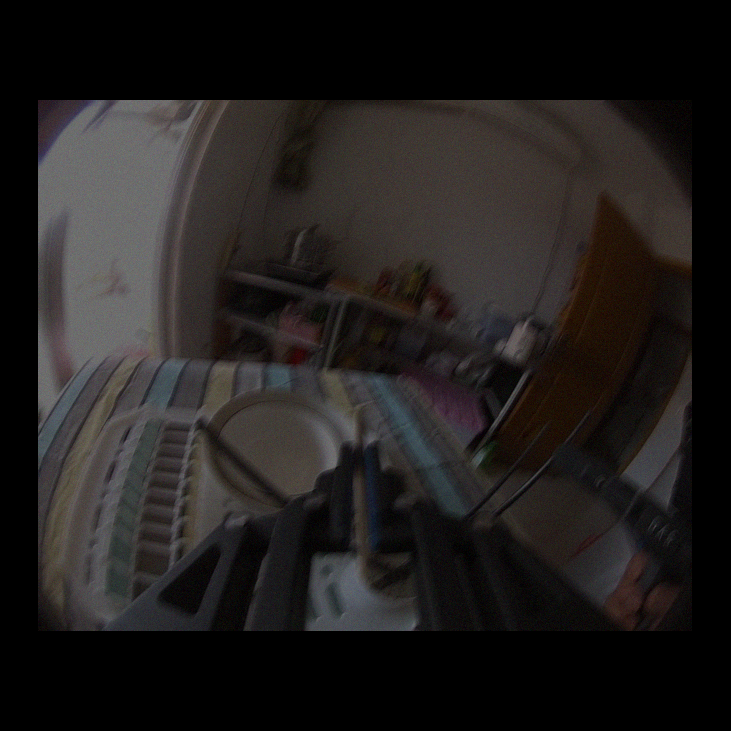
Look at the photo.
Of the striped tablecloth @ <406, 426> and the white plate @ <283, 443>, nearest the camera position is the white plate.
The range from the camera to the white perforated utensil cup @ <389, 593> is 7.2 in.
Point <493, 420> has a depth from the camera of 51.9 in.
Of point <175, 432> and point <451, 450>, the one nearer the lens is point <175, 432>.
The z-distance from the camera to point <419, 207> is 47.6 in.
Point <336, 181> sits 47.0 in from the camera.
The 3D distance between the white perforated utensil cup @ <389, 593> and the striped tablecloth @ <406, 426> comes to 11.2 in.
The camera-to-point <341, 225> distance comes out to 52.8 in.
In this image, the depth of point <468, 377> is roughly 56.9 in.
